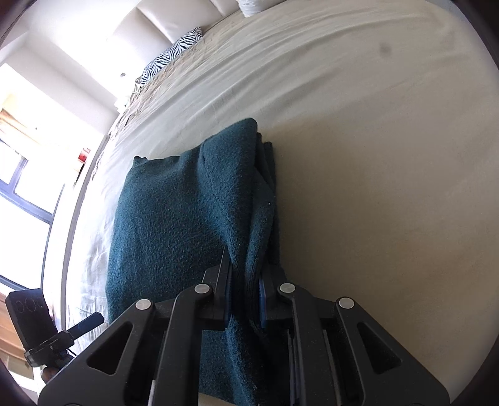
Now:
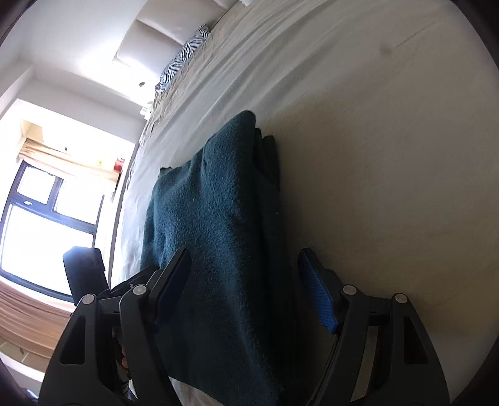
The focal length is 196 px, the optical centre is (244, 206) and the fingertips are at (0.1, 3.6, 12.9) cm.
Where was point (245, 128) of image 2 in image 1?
[249, 131]
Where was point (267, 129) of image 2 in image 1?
[266, 136]
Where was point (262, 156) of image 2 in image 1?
[262, 157]
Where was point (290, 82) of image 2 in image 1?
[293, 97]
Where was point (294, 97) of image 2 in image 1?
[295, 112]
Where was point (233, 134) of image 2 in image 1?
[238, 134]
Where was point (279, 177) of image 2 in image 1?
[276, 179]
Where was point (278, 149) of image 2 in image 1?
[276, 155]
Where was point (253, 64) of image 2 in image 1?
[254, 74]
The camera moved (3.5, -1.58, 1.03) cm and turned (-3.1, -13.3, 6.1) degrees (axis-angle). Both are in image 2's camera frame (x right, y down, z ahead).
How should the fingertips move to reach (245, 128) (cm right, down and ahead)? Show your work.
Same point in image 1: (249, 131)
Lens distortion: small
With the camera's turn undone = (249, 131) rotated by (3.1, 13.3, -6.1) degrees = (287, 114)
Disparity in x = 287 - 245 = 42 px
Pixels from centre = 287 - 244 = 43 px
Depth = (focal length · move right - pixels from centre · move ahead) / disparity = (196 · 3.5 - 43 · 1.03) / 42 = (686 - 44.29) / 42 = 641.71 / 42 = 15.3 cm
Right of the camera ≈ 0.1 cm
Down from the camera ≈ -6.4 cm
Offset = (right, down, depth) - fingertips = (0.1, -6.4, 15.3) - (0.1, 3.6, 12.9) = (0.0, -10.0, 2.4) cm
If I closed now, would that point be between the fingertips? no
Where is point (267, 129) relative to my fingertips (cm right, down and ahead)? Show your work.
Same point in image 1: (266, 136)
Lens distortion: small
With the camera's turn undone = (266, 136) rotated by (3.1, 13.3, -6.1) degrees = (306, 115)
Disparity in x = 306 - 267 = 39 px
Pixels from centre = 306 - 244 = 62 px
Depth = (focal length · move right - pixels from centre · move ahead) / disparity = (196 · 3.5 - 62 · 1.03) / 39 = (686 - 63.86) / 39 = 622.14 / 39 = 16.0 cm
Right of the camera ≈ 2.0 cm
Down from the camera ≈ -6.6 cm
Offset = (right, down, depth) - fingertips = (2.0, -6.6, 16.0) - (0.1, 3.6, 12.9) = (1.9, -10.2, 3.1) cm
If I closed now, would that point be between the fingertips? no
